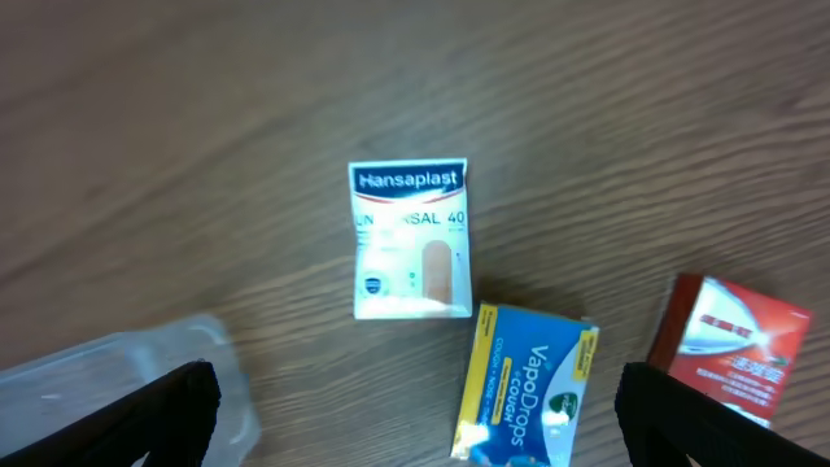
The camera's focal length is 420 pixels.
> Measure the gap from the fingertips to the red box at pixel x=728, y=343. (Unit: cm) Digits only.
27.4
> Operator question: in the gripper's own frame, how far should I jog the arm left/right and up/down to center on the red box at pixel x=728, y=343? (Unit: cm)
right 20.5 and down 10.7
